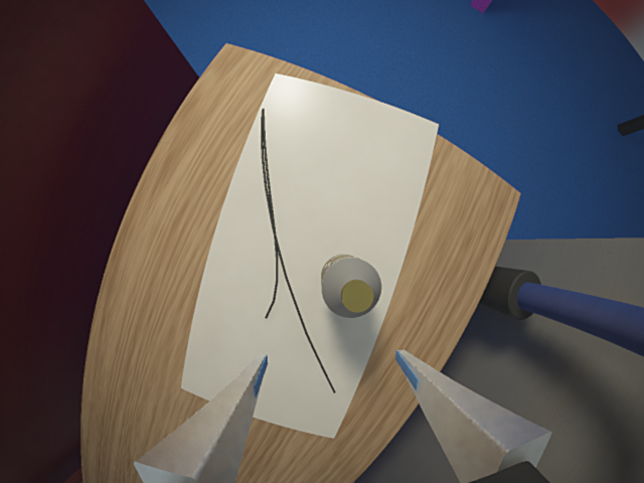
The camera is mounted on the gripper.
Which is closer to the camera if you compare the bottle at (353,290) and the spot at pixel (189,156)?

bottle at (353,290)

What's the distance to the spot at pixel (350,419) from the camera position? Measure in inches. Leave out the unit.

16.0

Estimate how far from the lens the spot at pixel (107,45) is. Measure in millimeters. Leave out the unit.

312

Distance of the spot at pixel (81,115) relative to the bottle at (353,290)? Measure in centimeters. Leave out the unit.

59.1

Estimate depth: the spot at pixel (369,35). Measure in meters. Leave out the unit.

1.191

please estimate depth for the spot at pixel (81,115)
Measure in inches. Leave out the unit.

13.8

